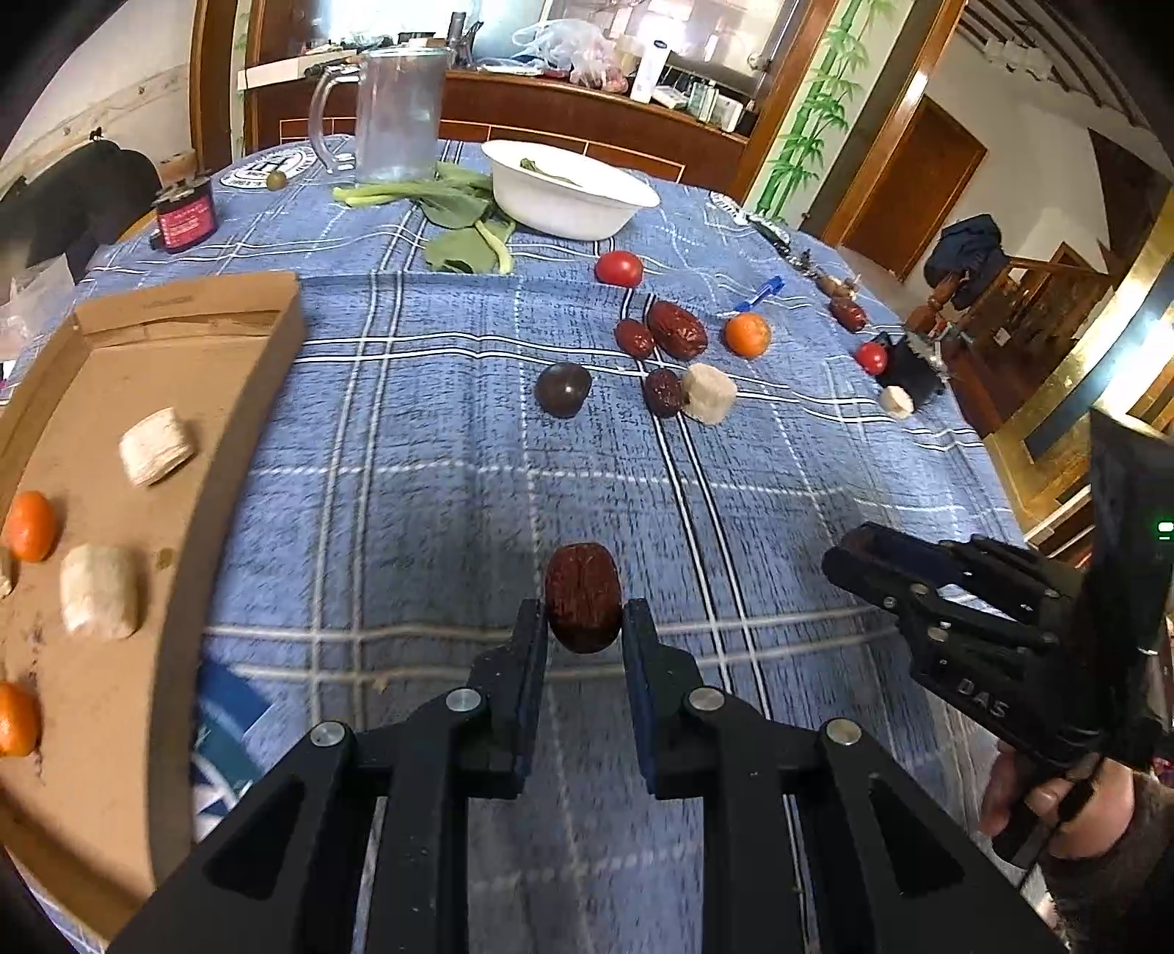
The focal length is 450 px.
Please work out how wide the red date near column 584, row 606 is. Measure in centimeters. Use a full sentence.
The estimated width of the red date near column 584, row 606 is 2.1 centimeters.
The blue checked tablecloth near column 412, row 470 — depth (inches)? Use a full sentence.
From where the picture was taken, the blue checked tablecloth near column 412, row 470 is about 6.9 inches away.
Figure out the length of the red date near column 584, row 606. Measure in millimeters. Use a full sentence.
At full length, the red date near column 584, row 606 measures close to 31 millimeters.
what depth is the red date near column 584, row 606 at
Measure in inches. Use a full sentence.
The camera sees the red date near column 584, row 606 at a depth of 4.6 inches.
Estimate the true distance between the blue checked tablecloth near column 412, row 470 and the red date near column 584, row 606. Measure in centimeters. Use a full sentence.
A string stretched from the blue checked tablecloth near column 412, row 470 to the red date near column 584, row 606 would measure 10.0 centimeters.
